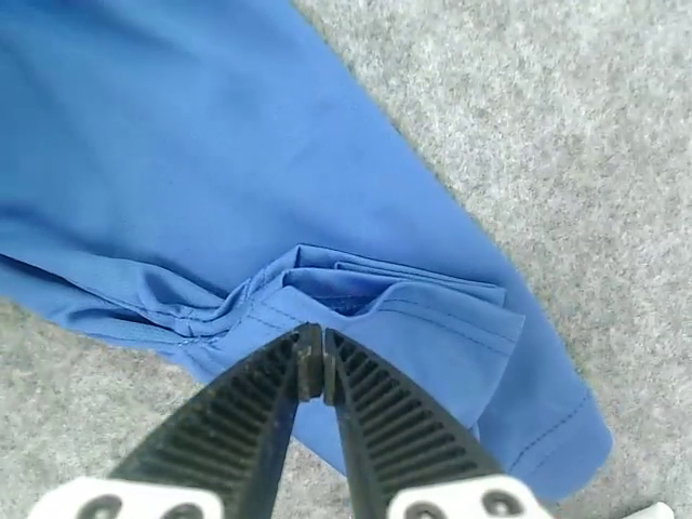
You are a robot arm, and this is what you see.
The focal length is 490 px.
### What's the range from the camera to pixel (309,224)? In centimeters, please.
Estimated at 18.8 cm.

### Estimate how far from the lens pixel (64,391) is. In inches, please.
Approximately 8.0 in.

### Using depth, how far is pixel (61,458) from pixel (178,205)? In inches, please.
The distance is about 4.9 in.

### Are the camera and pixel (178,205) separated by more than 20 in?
No

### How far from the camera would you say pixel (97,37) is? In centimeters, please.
It's 17.6 cm away.

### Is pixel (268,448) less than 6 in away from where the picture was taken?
Yes

